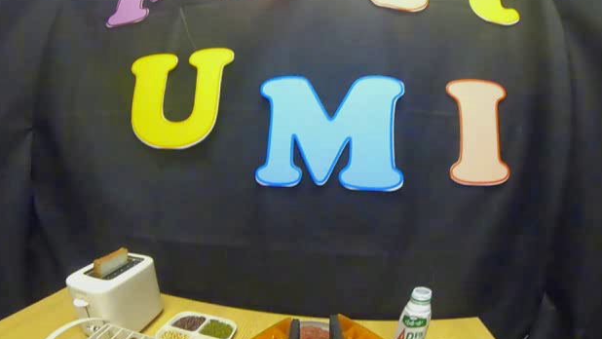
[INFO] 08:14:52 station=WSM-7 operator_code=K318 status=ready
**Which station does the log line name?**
Station WSM-7

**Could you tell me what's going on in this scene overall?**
A wooden table stands in front of a dark cloth backdrop decorated with large colourful letters. On the table are a toaster with bread in it, a divided dish of small items and a bottle, with orange gripper parts showing at the bottom edge.

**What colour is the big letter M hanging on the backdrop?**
The letter M is light blue with a darker blue edge.

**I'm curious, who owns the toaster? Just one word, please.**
Unknown

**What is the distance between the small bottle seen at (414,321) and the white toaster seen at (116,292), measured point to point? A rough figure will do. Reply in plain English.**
Roughly 57 centimeters in a straight line.

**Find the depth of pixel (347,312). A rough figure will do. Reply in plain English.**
74 centimeters.

